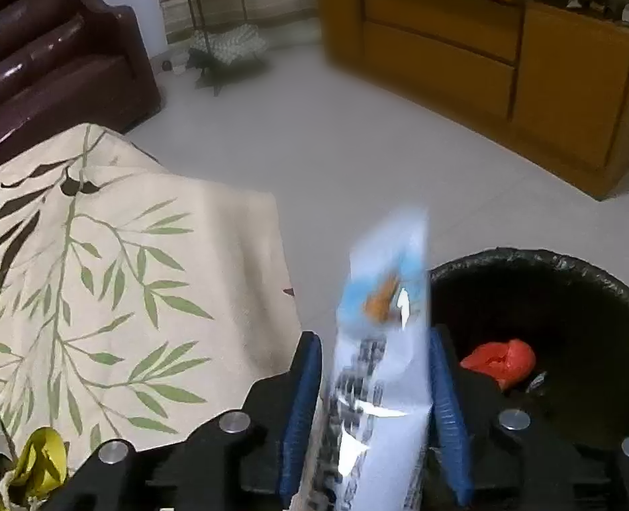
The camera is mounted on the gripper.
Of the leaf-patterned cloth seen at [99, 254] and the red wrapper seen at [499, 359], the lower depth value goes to the leaf-patterned cloth.
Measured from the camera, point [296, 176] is 124.1 cm away.
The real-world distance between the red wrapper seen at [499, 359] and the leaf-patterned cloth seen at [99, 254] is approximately 32.3 cm.
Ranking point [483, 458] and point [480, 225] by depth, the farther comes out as point [480, 225].
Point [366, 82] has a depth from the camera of 161.5 cm.
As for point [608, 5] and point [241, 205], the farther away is point [608, 5].
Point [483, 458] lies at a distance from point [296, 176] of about 120.9 cm.
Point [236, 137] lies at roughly 146.5 cm from the camera.
